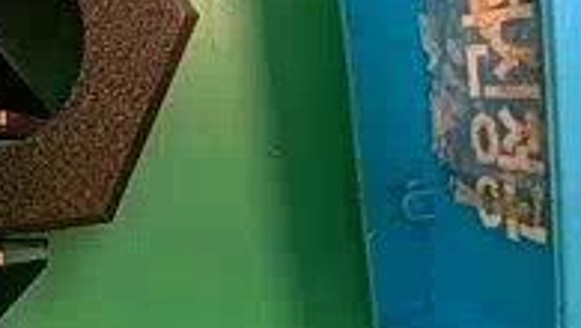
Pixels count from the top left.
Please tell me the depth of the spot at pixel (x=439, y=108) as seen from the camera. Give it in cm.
About 19.9 centimeters

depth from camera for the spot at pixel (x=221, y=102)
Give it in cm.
About 20.7 centimeters

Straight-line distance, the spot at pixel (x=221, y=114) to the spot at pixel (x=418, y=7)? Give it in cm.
About 7.0 centimeters

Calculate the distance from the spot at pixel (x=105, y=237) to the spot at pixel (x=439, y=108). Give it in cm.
About 11.1 centimeters

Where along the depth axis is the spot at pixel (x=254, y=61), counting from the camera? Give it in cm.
About 21.0 centimeters

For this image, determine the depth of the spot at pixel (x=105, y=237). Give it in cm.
About 20.0 centimeters

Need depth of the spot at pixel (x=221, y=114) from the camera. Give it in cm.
About 20.8 centimeters

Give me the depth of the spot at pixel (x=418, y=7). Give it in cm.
About 20.1 centimeters

